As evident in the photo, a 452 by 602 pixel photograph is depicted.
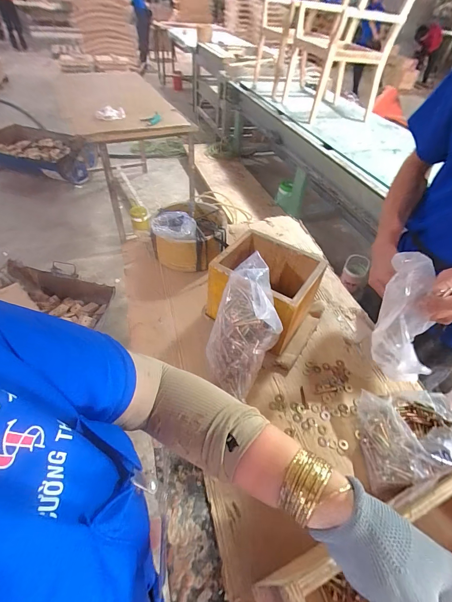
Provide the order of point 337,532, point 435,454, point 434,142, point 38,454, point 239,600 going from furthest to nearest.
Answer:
point 434,142 → point 435,454 → point 239,600 → point 337,532 → point 38,454

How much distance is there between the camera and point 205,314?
2.594 feet

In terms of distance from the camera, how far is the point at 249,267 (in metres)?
0.615

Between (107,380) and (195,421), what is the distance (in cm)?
9.2

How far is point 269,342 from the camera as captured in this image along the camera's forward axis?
609mm

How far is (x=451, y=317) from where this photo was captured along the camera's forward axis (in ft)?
1.618

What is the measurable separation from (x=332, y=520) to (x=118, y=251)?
2351 millimetres

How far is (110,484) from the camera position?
219mm

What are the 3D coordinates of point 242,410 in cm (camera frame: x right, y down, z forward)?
(1.7, 10.8, 30.0)

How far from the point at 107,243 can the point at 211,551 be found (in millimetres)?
2332

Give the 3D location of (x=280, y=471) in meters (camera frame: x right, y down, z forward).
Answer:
(0.046, 0.146, 0.260)

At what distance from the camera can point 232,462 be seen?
27.7 centimetres

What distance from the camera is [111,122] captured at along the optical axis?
193.4 cm

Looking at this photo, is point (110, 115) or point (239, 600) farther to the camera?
point (110, 115)

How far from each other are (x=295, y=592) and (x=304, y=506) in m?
0.092

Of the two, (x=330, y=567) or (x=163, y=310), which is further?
(x=163, y=310)

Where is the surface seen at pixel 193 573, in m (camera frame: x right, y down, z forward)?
(-0.048, 0.403, 0.450)

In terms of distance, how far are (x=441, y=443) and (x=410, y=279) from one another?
0.314 m

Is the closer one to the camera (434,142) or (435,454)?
(435,454)

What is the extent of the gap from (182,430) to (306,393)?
0.426 metres

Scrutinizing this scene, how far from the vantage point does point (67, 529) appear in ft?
0.588

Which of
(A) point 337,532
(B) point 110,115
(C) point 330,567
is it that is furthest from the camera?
(B) point 110,115

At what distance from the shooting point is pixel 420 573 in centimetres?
20.3
